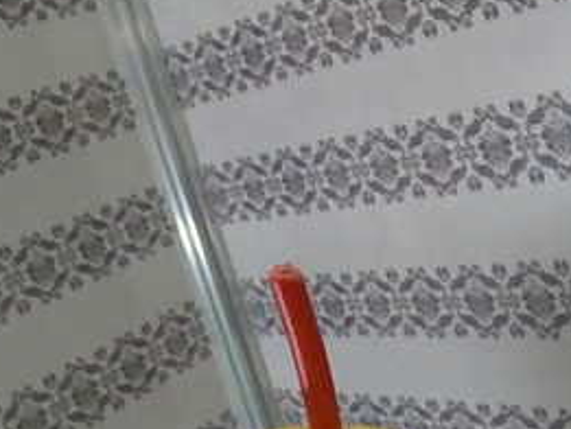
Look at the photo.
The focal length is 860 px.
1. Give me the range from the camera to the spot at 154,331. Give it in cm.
94.6 cm
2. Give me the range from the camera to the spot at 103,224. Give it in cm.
91.4 cm
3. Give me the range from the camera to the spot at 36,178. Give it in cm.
86.6 cm
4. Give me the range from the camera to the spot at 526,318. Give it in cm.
73.6 cm
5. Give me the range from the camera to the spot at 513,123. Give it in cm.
68.0 cm
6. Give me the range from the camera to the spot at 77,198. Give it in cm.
89.4 cm
